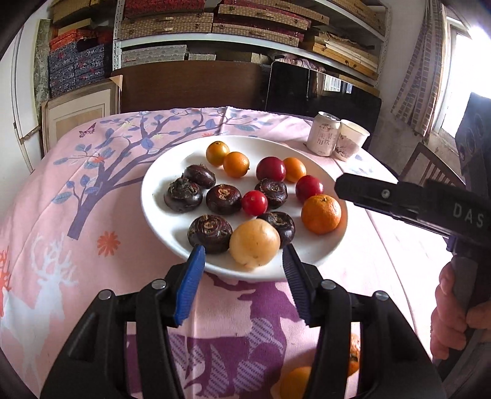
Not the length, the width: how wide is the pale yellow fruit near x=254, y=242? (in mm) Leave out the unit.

42

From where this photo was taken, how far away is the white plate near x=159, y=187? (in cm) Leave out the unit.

21.5

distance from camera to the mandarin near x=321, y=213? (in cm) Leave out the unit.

18.7

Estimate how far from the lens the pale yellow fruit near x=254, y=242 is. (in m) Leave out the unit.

0.144

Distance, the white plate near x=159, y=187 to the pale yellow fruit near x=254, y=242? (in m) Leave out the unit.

0.141

